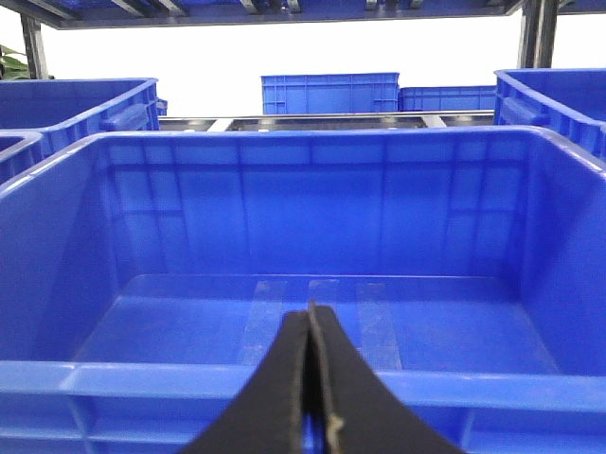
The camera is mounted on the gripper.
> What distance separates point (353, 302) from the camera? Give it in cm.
46.3cm
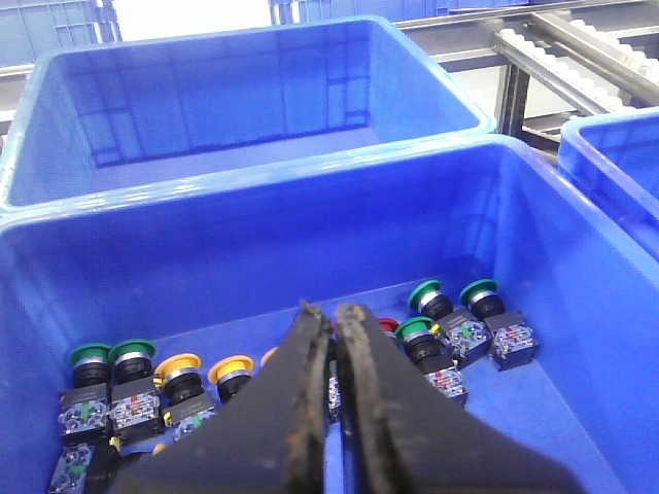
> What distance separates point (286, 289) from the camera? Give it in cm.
48.1cm
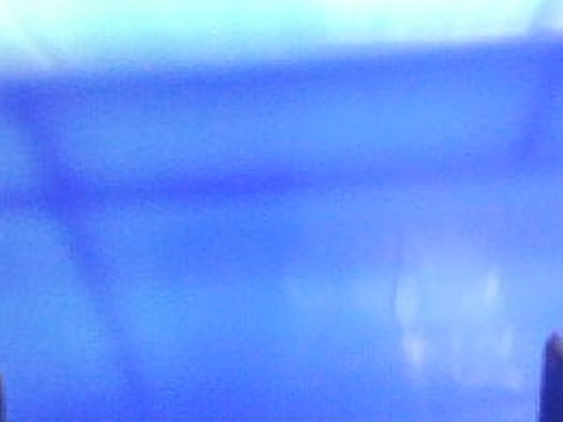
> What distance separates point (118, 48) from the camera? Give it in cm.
15.9cm
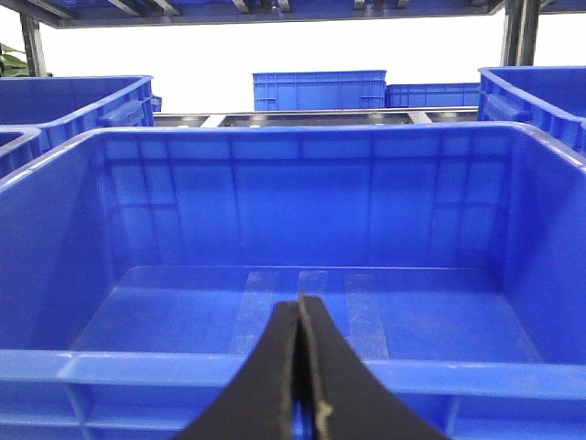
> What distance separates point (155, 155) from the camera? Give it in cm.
45.7cm
